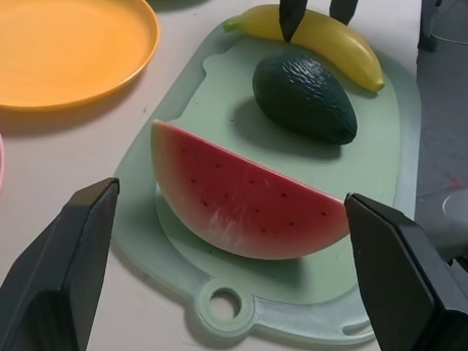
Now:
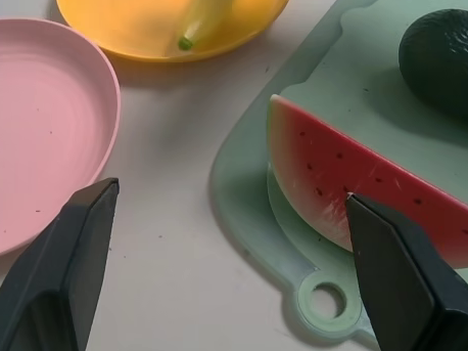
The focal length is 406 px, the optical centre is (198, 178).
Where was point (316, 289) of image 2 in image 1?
[213, 296]
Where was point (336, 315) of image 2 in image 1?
[234, 315]
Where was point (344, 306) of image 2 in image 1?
[240, 305]
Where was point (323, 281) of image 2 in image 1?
[219, 288]
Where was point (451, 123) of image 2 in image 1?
[302, 140]
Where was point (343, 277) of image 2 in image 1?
[237, 280]
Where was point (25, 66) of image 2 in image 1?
out of view
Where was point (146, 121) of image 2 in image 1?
[32, 167]
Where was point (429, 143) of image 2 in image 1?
[288, 158]
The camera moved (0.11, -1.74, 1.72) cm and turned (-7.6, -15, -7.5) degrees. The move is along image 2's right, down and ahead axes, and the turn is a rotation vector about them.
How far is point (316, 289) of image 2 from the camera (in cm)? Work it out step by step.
Match in image 1: (213, 296)
Lens distortion: small
Corrected for the turn = (213, 296) rotated by (7.6, 15, 7.5) degrees = (308, 251)
Disparity in y = 251 − 289 = -38 px
Pixels from centre = 251 − 178 = 73 px
Depth = (focal length × move down − pixels from centre × move ahead) ÷ disparity = (406 × (-1.74) − 73 × 1.72) ÷ (-38) = (-706.44 − 125.56) ÷ (-38) = -832 ÷ (-38) = 21.9 cm
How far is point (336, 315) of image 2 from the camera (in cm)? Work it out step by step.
Match in image 1: (234, 315)
Lens distortion: small
Corrected for the turn = (234, 315) rotated by (7.6, 15, 7.5) degrees = (327, 273)
Disparity in y = 273 − 315 = -42 px
Pixels from centre = 273 − 178 = 95 px
Depth = (focal length × move down − pixels from centre × move ahead) ÷ disparity = (406 × (-1.74) − 95 × 1.72) ÷ (-42) = (-706.44 − 163.4) ÷ (-42) = -869.84 ÷ (-42) = 20.7 cm
